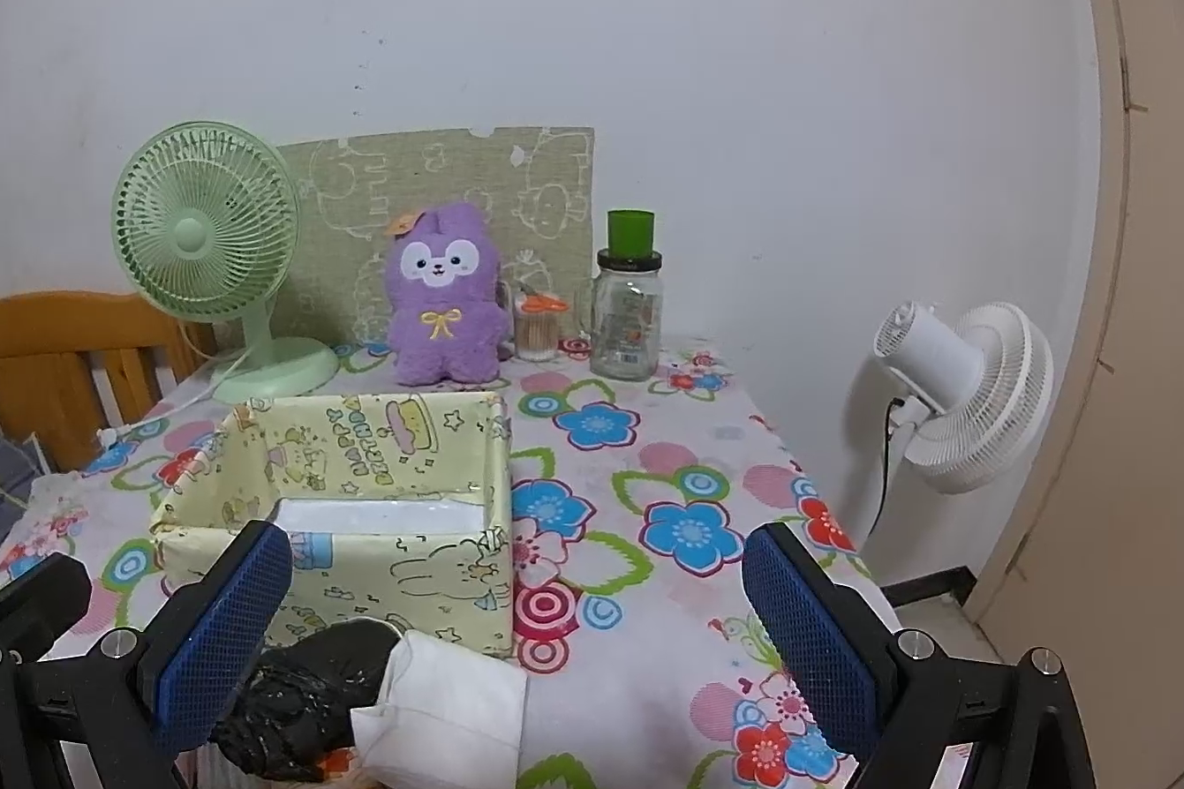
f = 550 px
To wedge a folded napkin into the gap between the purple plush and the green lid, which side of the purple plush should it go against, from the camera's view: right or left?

right

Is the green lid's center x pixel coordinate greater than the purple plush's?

yes

